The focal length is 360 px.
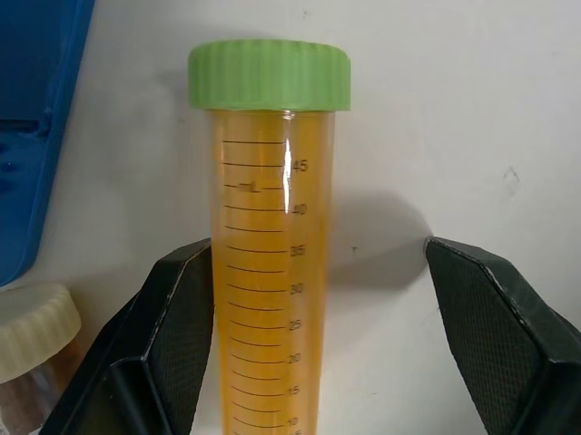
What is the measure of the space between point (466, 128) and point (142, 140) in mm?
86

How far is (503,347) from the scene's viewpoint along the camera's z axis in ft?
0.219

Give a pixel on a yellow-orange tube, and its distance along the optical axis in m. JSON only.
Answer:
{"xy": [272, 263], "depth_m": 0.079}

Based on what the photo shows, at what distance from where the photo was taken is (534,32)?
0.088m

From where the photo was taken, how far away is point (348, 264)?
0.344 ft

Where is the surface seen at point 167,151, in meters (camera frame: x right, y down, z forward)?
(-0.033, -0.018, 0.097)

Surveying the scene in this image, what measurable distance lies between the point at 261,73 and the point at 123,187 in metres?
0.057

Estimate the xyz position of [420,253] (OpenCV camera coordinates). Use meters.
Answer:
(0.038, 0.010, 0.104)

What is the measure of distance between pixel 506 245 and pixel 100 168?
117mm

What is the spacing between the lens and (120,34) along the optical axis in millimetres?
90

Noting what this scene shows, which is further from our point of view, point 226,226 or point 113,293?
point 113,293

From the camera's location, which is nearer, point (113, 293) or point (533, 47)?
point (533, 47)

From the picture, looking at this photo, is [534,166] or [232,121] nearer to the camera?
[232,121]

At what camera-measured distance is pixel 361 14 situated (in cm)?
8.7

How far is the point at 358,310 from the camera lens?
0.109 metres

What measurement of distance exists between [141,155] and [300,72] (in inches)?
2.09

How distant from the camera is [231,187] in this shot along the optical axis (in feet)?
0.248

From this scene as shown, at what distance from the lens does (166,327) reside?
64 mm
